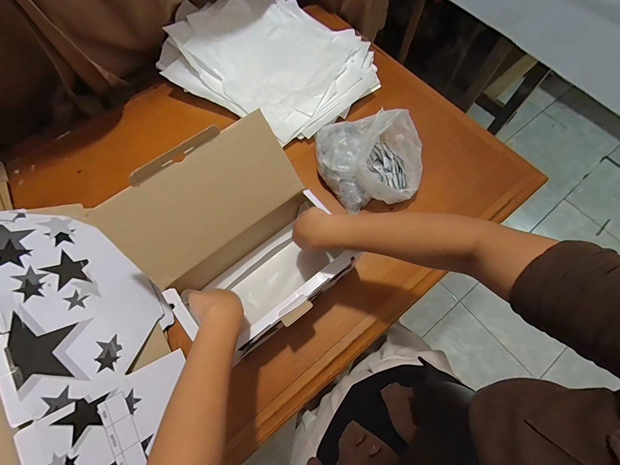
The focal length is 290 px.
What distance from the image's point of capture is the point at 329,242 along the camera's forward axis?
1.282 feet

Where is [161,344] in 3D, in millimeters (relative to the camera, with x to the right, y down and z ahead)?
(-250, 187, 481)

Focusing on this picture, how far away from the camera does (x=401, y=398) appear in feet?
1.115

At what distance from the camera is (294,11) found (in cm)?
74.8

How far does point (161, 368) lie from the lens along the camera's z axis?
1.509 ft

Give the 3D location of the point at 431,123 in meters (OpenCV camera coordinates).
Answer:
(0.292, -0.262, 0.690)

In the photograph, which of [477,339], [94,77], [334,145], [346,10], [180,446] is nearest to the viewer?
[180,446]

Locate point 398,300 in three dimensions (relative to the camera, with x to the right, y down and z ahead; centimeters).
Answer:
(17.2, 13.1, 55.4)

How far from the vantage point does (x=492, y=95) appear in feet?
4.621

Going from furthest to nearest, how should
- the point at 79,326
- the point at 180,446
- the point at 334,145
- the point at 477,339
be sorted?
the point at 477,339
the point at 334,145
the point at 79,326
the point at 180,446

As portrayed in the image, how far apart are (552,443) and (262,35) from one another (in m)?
0.883

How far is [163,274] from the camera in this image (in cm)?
43.5

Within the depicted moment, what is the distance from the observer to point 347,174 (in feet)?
1.830

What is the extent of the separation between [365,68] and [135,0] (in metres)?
0.503

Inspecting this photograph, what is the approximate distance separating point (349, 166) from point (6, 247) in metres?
0.543

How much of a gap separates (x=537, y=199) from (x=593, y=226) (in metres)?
0.292

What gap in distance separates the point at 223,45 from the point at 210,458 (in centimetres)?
79.4

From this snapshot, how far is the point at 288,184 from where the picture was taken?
19.10 inches

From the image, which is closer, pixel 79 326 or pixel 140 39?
pixel 79 326

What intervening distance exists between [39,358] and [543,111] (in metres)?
2.192

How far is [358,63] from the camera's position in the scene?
2.249 feet

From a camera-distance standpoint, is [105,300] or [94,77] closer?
[105,300]
